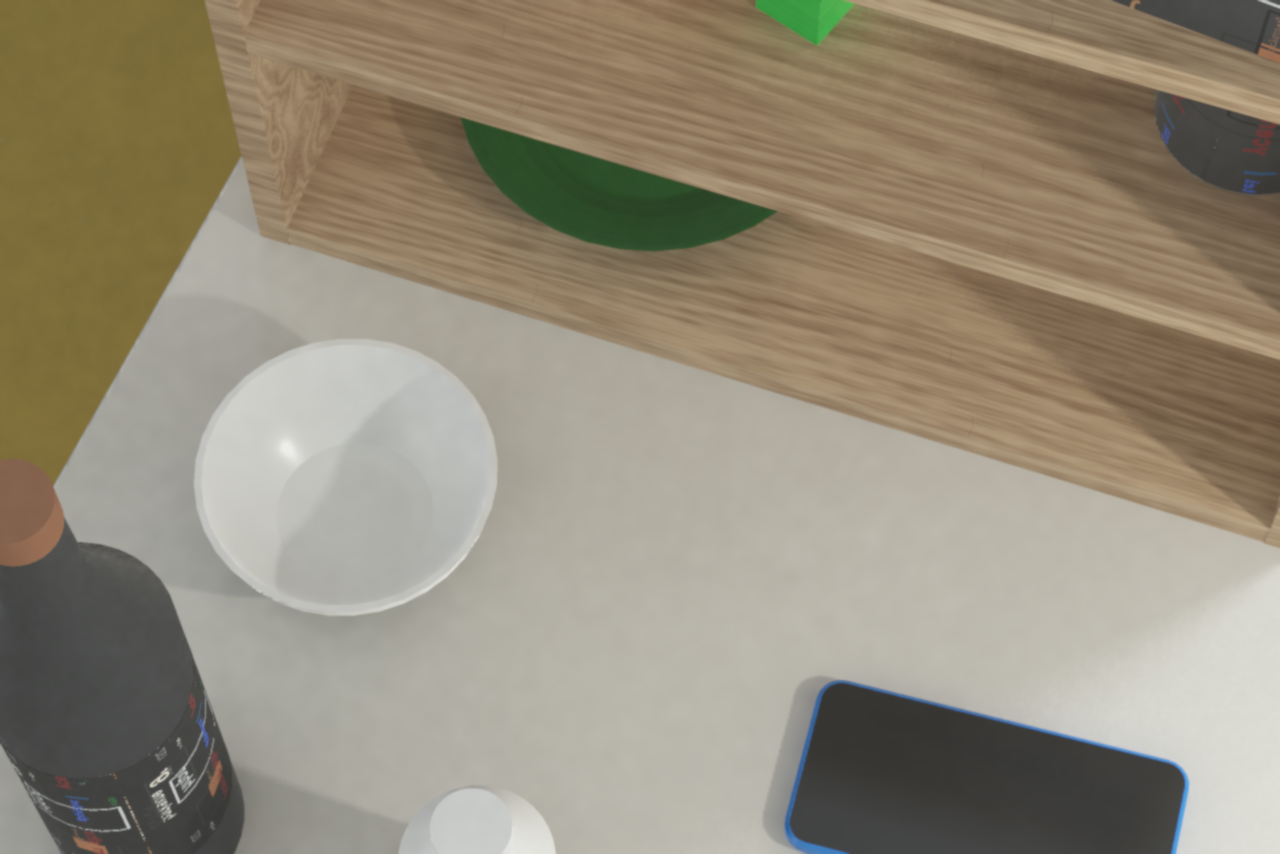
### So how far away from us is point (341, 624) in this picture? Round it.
4 feet.

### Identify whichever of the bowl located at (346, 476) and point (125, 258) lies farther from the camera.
Point (125, 258).

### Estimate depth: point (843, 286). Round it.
4 feet.

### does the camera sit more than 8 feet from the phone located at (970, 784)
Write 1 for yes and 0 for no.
0

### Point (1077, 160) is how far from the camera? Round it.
4 feet.

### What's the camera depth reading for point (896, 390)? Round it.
4 feet.

